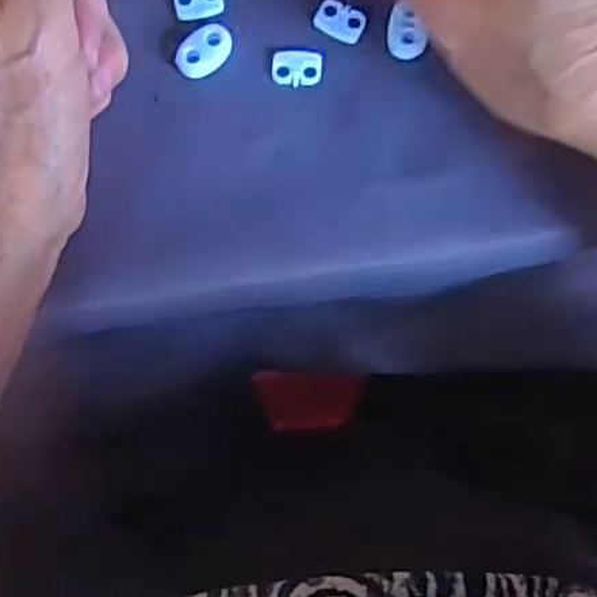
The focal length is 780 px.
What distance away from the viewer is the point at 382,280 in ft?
1.03

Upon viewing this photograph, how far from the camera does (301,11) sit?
0.31 m

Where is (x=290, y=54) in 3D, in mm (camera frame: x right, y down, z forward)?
(-4, -91, 307)

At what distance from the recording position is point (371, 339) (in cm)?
38.8

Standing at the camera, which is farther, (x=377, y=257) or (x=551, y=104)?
(x=377, y=257)

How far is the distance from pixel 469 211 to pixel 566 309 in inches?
3.89

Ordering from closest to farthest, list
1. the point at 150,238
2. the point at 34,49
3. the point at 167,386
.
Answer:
the point at 34,49, the point at 150,238, the point at 167,386

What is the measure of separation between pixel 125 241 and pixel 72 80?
2.74 inches

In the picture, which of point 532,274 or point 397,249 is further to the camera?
point 532,274

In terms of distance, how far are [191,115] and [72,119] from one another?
0.07 meters

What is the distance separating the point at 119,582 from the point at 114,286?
14.4 cm

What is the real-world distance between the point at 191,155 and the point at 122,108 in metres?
0.03

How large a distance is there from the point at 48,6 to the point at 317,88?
110 mm

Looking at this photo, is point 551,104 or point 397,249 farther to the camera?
point 397,249

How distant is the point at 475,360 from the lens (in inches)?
15.48

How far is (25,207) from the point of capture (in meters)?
0.24

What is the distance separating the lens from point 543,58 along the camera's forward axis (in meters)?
0.24

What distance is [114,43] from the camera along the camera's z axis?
0.28 m

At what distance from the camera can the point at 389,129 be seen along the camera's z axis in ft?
0.99

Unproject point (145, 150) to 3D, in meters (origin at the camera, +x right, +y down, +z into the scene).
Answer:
(-0.059, -0.055, 0.296)

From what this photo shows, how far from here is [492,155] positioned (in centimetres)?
29.7

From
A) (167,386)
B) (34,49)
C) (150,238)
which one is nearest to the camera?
(34,49)

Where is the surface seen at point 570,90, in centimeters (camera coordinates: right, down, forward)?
(7.6, -5.8, 23.7)
